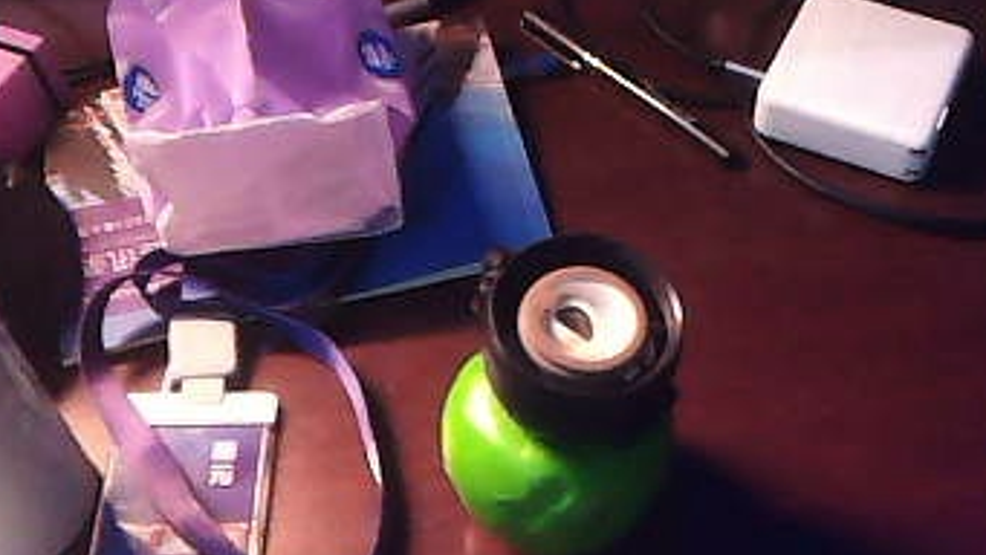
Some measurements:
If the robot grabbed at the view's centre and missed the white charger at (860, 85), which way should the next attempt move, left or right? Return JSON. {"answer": "right"}
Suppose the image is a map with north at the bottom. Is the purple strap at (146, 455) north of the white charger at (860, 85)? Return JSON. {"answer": "yes"}
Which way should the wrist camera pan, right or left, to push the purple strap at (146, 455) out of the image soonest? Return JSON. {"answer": "right"}
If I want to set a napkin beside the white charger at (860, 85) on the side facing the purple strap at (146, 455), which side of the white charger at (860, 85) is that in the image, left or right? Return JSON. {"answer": "left"}
